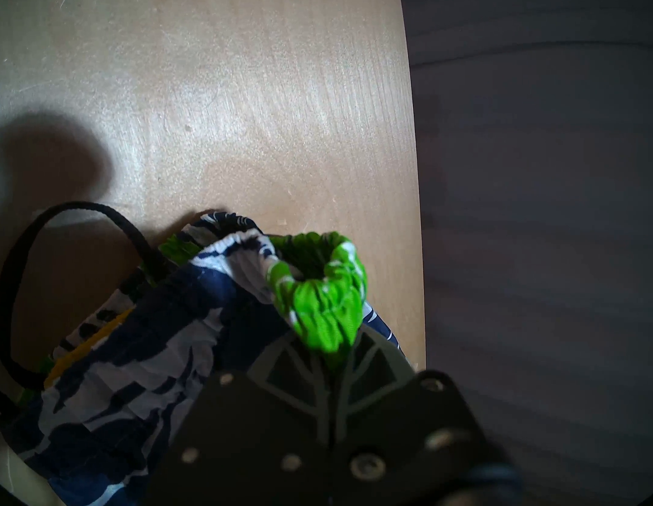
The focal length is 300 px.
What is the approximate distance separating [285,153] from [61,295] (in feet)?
0.41

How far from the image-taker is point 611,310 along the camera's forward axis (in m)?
0.61

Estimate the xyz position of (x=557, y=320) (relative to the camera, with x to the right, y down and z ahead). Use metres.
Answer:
(0.627, 0.190, 0.721)

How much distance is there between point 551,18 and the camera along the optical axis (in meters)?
0.44

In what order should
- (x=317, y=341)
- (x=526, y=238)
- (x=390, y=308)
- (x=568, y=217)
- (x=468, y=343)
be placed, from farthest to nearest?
1. (x=468, y=343)
2. (x=526, y=238)
3. (x=568, y=217)
4. (x=390, y=308)
5. (x=317, y=341)

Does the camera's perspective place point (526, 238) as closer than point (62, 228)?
No

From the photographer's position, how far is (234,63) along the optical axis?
0.438 feet

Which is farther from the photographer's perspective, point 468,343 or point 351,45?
point 468,343

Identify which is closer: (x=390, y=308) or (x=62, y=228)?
(x=62, y=228)

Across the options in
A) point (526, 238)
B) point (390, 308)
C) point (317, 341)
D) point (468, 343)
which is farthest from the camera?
point (468, 343)

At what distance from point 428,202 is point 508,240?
24.1 centimetres

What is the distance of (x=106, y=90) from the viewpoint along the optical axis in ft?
0.32

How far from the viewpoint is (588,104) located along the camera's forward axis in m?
0.48

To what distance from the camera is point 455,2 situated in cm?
54.9

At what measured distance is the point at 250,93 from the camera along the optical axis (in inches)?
5.65

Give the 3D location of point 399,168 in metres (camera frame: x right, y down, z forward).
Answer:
(0.066, -0.076, 0.259)

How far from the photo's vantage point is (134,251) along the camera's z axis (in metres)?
0.12

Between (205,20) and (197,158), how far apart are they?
65 millimetres

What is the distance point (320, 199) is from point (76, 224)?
132 mm

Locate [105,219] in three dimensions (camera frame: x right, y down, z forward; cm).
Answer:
(-8.8, -1.3, 10.9)

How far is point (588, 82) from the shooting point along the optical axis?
460mm

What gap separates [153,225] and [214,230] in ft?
0.09

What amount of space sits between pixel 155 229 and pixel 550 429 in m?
1.25
